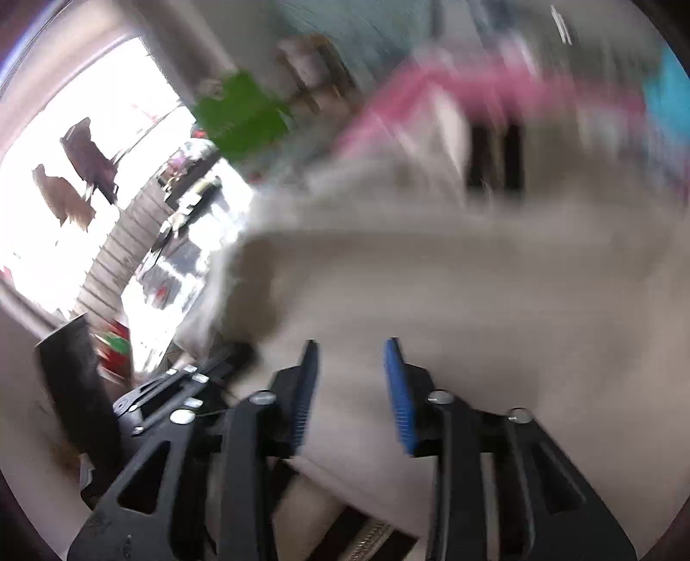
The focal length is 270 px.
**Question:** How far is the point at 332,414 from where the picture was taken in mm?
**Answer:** 90

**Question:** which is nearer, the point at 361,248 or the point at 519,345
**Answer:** point at 519,345

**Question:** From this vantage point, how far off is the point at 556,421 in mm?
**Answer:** 55

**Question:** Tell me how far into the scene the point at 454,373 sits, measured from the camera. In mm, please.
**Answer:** 79

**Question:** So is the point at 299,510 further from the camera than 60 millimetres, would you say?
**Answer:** Yes.

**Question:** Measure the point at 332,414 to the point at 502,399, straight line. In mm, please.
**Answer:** 59

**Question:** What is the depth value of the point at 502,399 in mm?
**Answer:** 67

